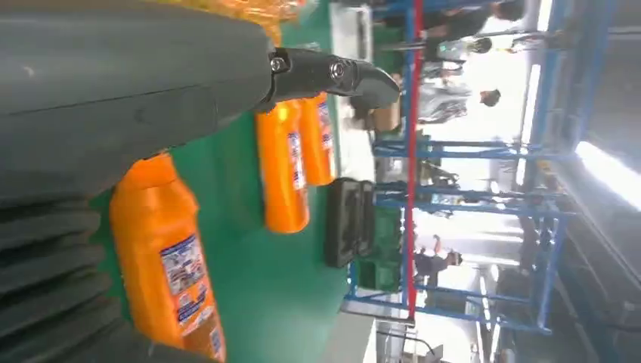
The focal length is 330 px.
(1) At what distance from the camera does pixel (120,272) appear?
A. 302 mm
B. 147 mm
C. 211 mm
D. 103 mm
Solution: A
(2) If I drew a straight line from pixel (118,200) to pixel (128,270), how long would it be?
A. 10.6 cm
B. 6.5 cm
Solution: B
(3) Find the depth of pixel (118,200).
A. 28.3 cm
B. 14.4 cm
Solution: A
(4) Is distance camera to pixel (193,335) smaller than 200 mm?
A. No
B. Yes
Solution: A
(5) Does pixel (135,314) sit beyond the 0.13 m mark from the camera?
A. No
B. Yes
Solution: B
